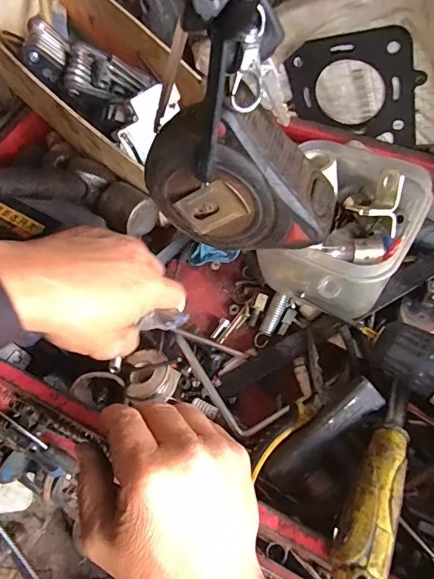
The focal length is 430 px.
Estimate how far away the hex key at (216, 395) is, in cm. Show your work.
Endpoints: (175, 331), (278, 418)
Real span ≈ 10.4 cm
Span in the image = √((278 − 175)² + (418 − 331)²) = 135 px
Depth = focal length × real span / span in the image = 430 × 10.4 / 135 = 33.1 cm
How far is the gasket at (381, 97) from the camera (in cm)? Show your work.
Endpoints: (286, 75), (427, 75)
Real span ≈ 12.3 cm
Span in the image = 427 − 286 = 141 px
Depth = focal length × real span / span in the image = 430 × 12.3 / 141 = 37.5 cm
